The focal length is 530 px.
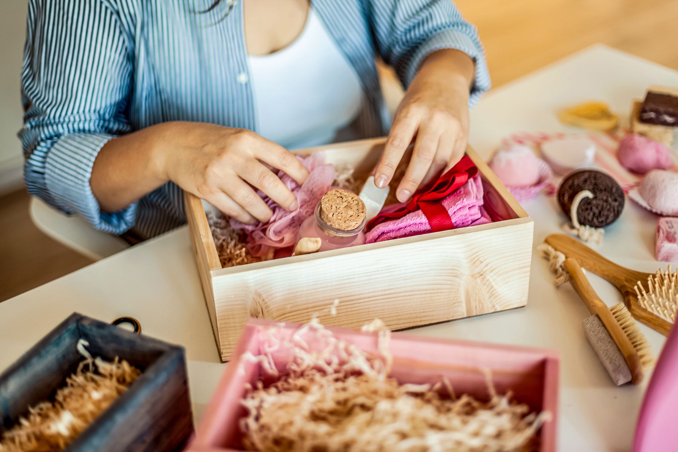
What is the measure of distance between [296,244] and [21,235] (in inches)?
63.2

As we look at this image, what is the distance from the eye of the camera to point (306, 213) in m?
0.70

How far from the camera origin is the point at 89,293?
71cm

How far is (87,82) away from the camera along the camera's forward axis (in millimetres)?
800

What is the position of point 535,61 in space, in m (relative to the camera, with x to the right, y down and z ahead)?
(0.93, -0.78, 2.49)

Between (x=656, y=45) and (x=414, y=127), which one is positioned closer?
(x=414, y=127)

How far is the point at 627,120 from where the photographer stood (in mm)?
1024

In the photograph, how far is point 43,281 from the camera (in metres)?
1.62

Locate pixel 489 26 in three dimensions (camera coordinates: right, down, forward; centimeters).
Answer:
(80, -107, 281)

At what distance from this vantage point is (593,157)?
35.7 inches

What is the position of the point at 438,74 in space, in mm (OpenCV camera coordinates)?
(157, -238, 828)

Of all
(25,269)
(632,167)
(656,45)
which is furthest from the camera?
(656,45)

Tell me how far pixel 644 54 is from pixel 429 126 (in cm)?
230

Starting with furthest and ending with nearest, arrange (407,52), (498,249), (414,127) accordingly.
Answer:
1. (407,52)
2. (414,127)
3. (498,249)

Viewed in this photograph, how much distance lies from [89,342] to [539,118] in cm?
91

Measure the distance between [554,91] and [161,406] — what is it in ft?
3.35

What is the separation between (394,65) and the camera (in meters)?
1.10

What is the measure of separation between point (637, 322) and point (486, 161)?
380 millimetres

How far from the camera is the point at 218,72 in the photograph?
92cm

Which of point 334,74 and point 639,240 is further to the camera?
point 334,74

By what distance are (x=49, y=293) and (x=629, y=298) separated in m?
0.76

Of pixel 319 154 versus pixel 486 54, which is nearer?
pixel 319 154

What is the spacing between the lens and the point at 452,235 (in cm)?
59
